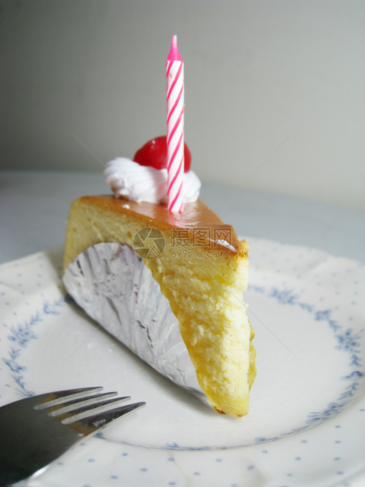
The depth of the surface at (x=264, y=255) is 22.4 centimeters.
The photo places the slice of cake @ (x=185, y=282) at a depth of 15.9 centimeters.
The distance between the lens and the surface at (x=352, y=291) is 19.7 centimeters.
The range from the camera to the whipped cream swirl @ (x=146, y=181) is 18.8 centimeters.
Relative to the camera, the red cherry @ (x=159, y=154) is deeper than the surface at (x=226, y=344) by 4.2 centimeters.
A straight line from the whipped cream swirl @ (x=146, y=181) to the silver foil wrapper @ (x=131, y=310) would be 4.0 centimeters long.
